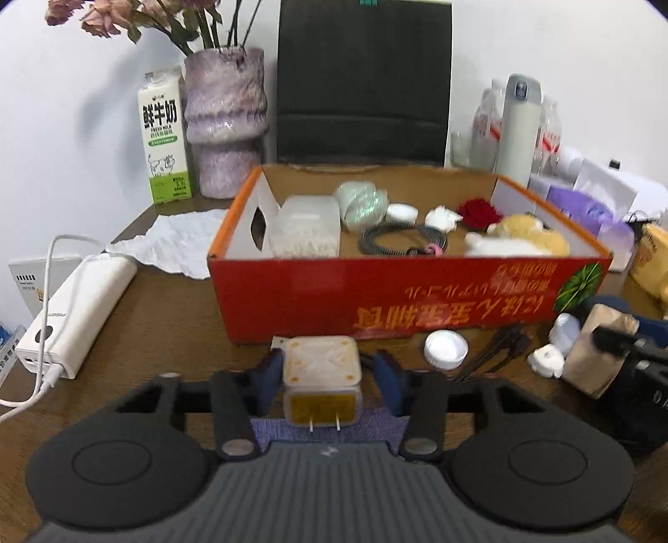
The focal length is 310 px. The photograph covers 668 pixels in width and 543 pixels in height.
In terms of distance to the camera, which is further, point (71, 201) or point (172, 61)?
point (71, 201)

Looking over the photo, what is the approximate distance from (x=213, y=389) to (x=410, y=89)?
0.45m

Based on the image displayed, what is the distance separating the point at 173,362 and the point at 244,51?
15.77 inches

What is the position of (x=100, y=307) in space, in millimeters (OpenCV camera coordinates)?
(-195, 24, 212)

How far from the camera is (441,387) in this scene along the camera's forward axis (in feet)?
0.29

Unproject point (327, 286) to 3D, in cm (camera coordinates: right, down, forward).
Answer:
(-0.2, 0.4, 18.2)

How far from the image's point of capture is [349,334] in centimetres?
20.9

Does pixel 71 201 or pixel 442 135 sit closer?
pixel 442 135

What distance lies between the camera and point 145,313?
0.770 feet

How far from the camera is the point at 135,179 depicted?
1.764 ft

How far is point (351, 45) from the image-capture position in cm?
34.8

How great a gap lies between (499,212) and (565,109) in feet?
1.35

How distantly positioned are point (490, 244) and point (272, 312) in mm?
185

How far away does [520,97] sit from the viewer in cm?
35.3

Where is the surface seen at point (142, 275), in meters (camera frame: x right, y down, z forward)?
(-0.194, -0.004, 0.281)

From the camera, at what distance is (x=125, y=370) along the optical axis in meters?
0.18

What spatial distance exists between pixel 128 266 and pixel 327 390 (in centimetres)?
24.0

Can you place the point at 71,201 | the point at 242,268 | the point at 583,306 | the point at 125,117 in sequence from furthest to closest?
the point at 71,201
the point at 125,117
the point at 583,306
the point at 242,268

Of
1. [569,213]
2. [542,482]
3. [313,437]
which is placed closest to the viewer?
[542,482]

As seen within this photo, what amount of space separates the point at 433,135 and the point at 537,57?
352mm

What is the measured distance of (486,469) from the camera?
4.8 centimetres

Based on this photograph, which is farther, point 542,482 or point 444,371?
point 444,371

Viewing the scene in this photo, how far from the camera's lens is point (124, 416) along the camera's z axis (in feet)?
0.20
